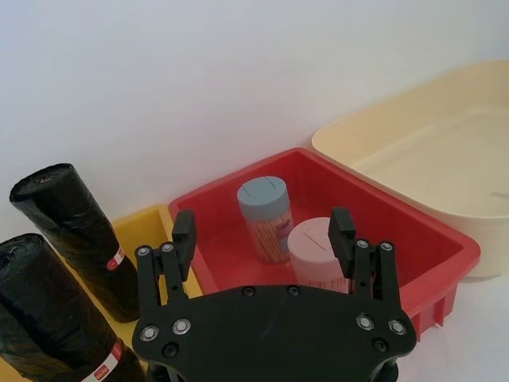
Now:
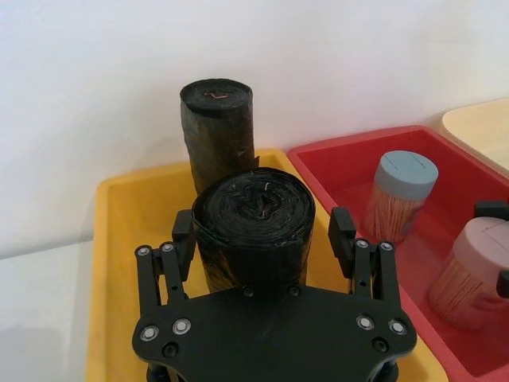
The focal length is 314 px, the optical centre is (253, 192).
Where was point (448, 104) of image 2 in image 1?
[321, 123]
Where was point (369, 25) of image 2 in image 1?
[195, 83]
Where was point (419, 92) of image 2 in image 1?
[279, 121]
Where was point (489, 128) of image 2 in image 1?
[371, 132]
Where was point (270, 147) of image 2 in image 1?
[150, 204]
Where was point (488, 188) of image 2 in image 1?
[347, 189]
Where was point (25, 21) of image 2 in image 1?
out of view
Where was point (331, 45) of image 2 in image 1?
[166, 108]
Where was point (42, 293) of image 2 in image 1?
out of view
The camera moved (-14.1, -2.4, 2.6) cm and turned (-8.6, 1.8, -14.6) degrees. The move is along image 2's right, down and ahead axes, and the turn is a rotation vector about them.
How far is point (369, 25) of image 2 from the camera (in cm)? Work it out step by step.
Same point in image 1: (195, 83)
Lens distortion: small
Without the rotation = (195, 83) rotated by (8.6, -1.8, 14.6) degrees = (218, 13)
Parallax in x = 218 - 369 = -151 px
Pixels from centre = 218 - 253 = -35 px
Depth = (focal length * move right - pixels from centre * move ahead) / parallax = (314 * (-14.1) - (-35) * 2.6) / (-151) = (-4427.4 - (-91)) / (-151) = -4336.4 / (-151) = 28.7 cm
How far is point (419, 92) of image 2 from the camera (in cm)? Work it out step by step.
Same point in image 1: (279, 121)
Lens distortion: small
Without the rotation = (279, 121) rotated by (8.6, -1.8, 14.6) degrees = (294, 78)
Parallax in x = 294 - 419 = -125 px
Pixels from centre = 294 - 253 = 41 px
Depth = (focal length * move right - pixels from centre * move ahead) / parallax = (314 * (-14.1) - 41 * 2.6) / (-125) = (-4427.4 - 106.6) / (-125) = -4534 / (-125) = 36.3 cm
